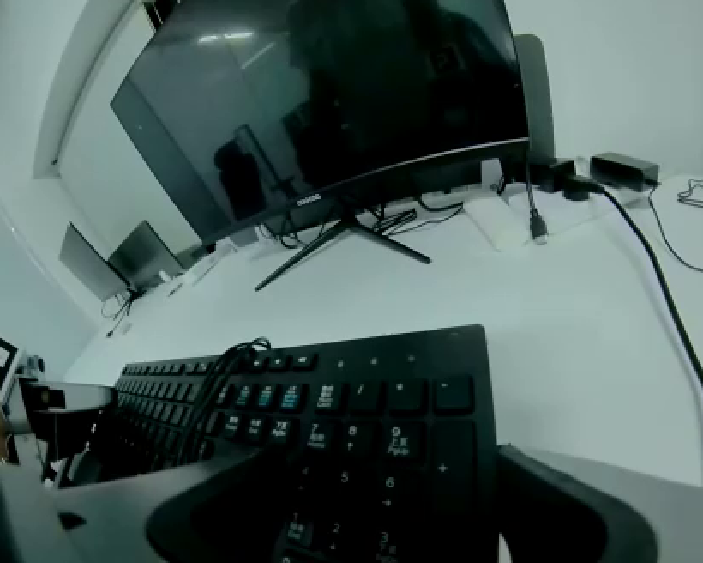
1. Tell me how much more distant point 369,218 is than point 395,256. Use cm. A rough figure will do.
15
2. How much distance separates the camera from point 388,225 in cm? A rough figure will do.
46
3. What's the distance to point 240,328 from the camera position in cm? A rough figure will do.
41
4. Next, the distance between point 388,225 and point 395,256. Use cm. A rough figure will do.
10
